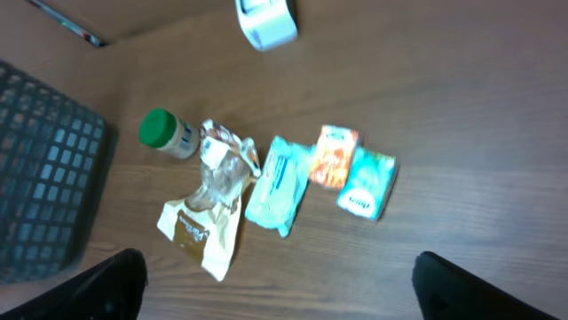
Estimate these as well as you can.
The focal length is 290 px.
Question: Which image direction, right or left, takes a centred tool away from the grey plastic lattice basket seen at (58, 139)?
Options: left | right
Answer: right

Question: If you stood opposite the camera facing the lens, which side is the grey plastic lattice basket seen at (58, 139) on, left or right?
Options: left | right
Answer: right

